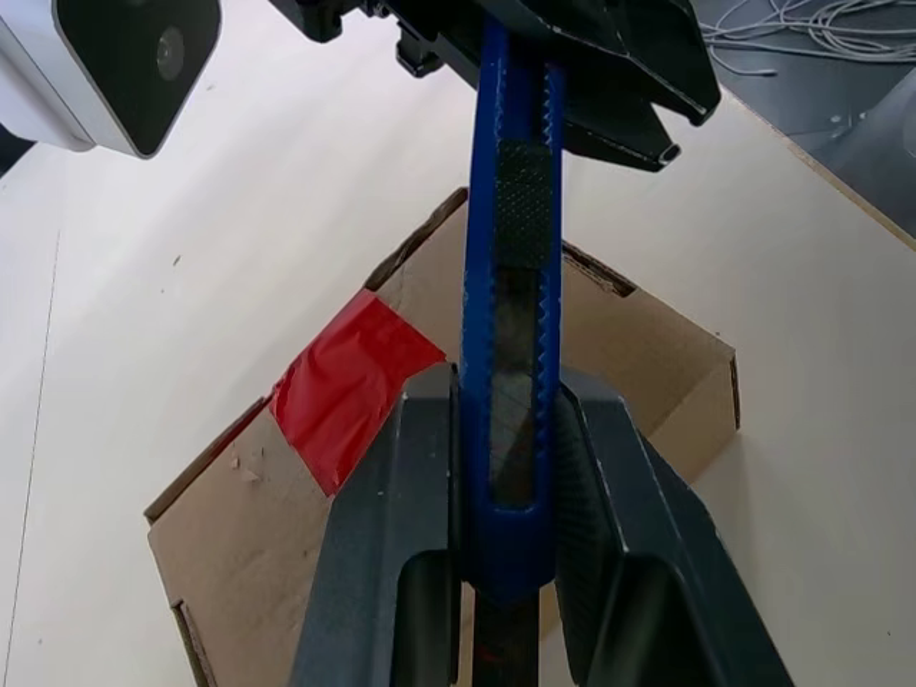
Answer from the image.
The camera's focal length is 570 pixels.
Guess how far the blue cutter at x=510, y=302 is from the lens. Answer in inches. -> Roughly 3.4 in
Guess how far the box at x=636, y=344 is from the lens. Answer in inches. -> Roughly 5.5 in
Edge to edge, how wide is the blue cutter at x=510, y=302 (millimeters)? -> Roughly 15 mm
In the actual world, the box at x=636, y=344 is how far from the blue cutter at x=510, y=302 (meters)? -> Roughly 0.064 m
